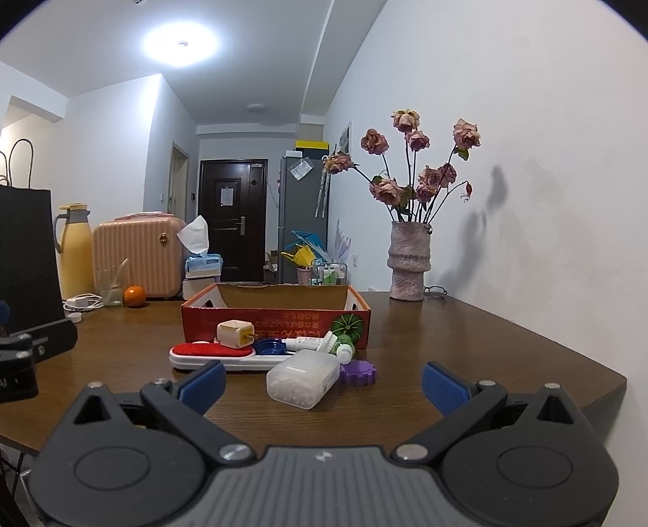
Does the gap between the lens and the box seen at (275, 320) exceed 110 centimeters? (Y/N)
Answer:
N.
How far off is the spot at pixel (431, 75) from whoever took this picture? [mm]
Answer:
973 millimeters.
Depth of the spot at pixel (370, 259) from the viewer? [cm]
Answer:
192.8 centimeters.
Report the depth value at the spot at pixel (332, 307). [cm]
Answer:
71.6 centimeters.
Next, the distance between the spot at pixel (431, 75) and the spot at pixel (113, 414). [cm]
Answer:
141.3 centimeters.
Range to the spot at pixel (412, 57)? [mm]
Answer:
1102 millimeters.
